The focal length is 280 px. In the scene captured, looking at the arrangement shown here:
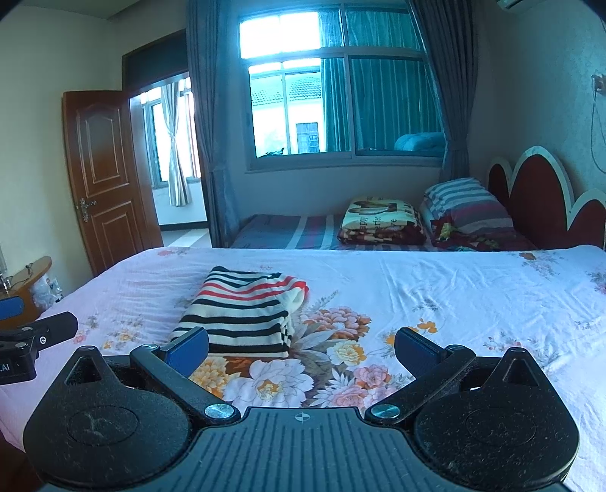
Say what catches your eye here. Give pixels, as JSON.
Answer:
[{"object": "small wooden table", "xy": [32, 282]}]

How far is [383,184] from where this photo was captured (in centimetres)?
209.0

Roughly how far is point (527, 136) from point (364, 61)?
4.608 ft

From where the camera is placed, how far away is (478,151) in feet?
5.969

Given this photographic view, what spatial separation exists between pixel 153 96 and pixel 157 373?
456.6 cm

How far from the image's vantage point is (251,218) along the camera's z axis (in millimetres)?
2271

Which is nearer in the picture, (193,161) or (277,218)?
(277,218)

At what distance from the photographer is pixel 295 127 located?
2205 millimetres

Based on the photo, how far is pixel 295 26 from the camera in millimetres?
1729

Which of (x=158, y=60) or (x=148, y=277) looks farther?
(x=158, y=60)

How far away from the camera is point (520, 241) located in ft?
4.401

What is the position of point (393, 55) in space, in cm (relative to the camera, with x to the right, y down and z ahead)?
(71.2, -163.2, 171.8)

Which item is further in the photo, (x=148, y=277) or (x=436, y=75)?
(x=436, y=75)

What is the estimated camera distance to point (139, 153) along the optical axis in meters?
2.243

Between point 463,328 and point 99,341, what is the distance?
0.769 metres

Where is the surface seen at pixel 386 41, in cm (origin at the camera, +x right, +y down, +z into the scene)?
(67.0, -176.9, 168.3)

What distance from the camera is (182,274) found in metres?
0.773

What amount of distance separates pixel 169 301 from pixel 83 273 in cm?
183.6
